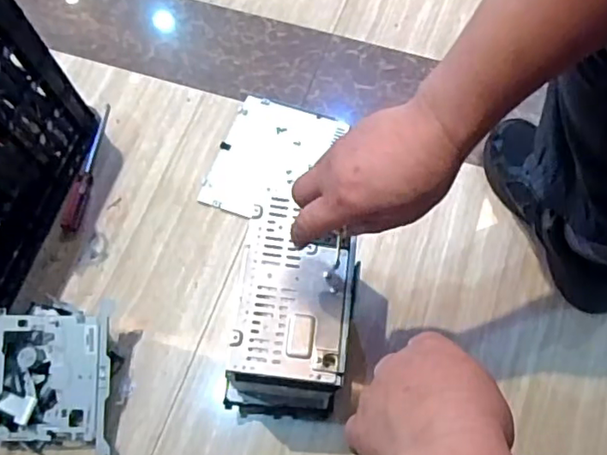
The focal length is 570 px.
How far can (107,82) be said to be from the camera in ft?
2.887

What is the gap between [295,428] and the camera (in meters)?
0.657

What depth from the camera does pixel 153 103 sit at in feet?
2.825

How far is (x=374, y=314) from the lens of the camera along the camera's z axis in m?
0.705

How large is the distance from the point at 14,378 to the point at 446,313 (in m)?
0.523

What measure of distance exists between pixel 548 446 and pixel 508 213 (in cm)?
28.7

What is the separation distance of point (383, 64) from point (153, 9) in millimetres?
378

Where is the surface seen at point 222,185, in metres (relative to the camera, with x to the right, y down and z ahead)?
(-0.109, -0.056, 0.787)

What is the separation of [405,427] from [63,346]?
0.518 m

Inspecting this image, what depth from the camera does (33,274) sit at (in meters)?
0.781

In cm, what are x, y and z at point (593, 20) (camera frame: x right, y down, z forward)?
(15.5, -11.0, 30.3)

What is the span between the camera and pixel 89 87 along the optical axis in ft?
2.901

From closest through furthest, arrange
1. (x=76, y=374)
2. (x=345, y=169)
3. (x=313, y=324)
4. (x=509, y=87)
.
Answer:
(x=509, y=87) → (x=345, y=169) → (x=313, y=324) → (x=76, y=374)

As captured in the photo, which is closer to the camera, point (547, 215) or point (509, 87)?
point (509, 87)

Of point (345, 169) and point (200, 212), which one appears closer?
point (345, 169)

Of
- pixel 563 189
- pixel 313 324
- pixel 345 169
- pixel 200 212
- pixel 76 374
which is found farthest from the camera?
pixel 200 212

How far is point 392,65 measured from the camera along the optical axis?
0.843 metres

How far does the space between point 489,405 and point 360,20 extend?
73.9 centimetres

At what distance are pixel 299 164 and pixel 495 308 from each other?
32.0 centimetres

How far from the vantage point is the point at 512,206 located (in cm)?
72.1

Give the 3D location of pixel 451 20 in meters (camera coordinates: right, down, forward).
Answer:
(0.222, -0.308, 0.865)

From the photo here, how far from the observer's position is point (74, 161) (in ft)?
2.689

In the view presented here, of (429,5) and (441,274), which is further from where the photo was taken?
(429,5)
